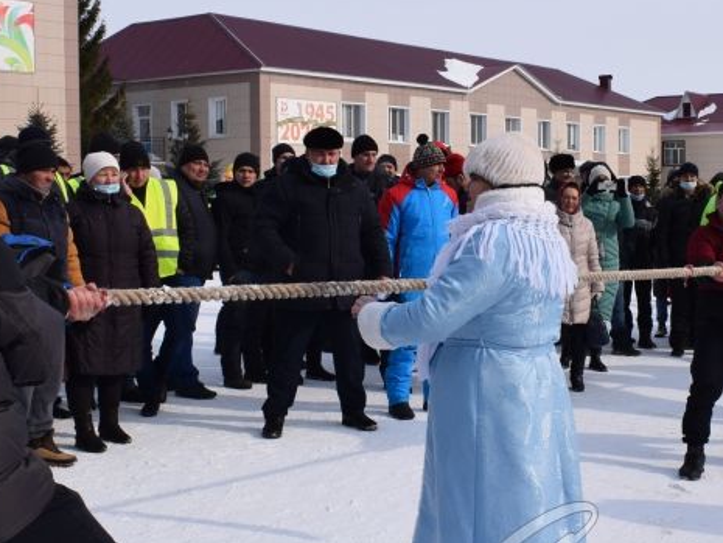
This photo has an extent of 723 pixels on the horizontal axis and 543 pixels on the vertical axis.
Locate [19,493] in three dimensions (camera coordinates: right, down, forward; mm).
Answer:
(-845, 552, 2736)

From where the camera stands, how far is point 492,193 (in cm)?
361

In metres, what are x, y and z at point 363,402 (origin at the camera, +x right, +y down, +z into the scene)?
(0.02, 0.93, 7.60)

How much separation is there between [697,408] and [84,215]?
4.09 meters

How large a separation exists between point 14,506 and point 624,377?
25.8 ft

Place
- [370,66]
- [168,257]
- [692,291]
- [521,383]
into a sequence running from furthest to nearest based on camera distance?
[370,66]
[692,291]
[168,257]
[521,383]

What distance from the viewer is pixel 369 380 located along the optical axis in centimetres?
982

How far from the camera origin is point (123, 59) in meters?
44.3

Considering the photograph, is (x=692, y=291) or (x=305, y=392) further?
(x=692, y=291)

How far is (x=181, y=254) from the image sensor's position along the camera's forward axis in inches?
345

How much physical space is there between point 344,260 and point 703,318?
2518 mm

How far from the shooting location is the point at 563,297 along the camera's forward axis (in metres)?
3.66

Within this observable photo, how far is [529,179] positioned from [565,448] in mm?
929

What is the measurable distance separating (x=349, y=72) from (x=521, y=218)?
123 ft

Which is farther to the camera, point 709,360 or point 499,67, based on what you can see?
point 499,67

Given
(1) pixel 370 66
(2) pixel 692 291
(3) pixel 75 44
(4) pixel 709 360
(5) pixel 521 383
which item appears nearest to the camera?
(5) pixel 521 383

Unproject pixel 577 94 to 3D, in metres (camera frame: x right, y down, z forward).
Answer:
(10.51, -8.62, 51.14)

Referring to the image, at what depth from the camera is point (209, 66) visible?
39818mm

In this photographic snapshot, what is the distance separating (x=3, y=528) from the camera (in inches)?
105

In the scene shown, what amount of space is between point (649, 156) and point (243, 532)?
5074 cm

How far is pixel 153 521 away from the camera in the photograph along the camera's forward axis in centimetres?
552

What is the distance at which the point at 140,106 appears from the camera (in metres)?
42.8

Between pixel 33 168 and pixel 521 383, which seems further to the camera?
pixel 33 168
